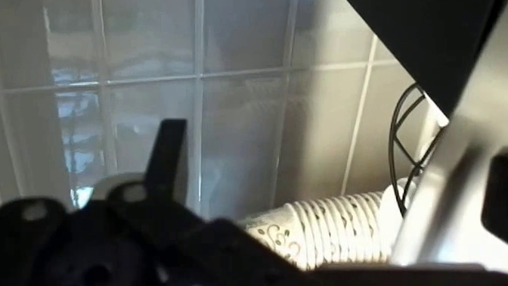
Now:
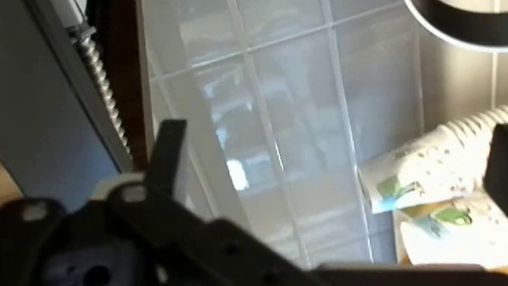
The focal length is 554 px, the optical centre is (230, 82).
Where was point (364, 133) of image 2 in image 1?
[214, 193]
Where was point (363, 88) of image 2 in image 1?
[221, 146]
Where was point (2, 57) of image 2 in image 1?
out of view
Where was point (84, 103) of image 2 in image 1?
out of view
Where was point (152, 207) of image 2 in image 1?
on the gripper
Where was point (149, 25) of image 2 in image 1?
[0, 30]
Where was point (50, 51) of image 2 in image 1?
out of view
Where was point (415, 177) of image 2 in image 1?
hidden
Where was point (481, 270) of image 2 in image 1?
on the gripper
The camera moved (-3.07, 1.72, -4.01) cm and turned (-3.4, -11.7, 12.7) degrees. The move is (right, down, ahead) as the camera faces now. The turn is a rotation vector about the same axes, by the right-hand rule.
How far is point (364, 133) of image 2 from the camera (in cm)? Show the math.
Match in image 1: (214, 193)
Lens distortion: small
Without the rotation = (214, 193) rotated by (3.4, 11.7, -12.7) degrees = (348, 149)
Shift in x = 348 - 364 = -16 px
Pixels from centre = 348 - 230 = 118 px
Depth = (focal length * move right - pixels from centre * move ahead) / shift = (554 * (-3.07) - 118 * (-4.01)) / (-16) = (-1700.78 - (-473.18)) / (-16) = -1227.6 / (-16) = 76.7 cm
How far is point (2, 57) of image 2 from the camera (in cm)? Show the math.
Match in image 1: out of view, so can't triangulate
Estimated depth ~ 22.4 cm
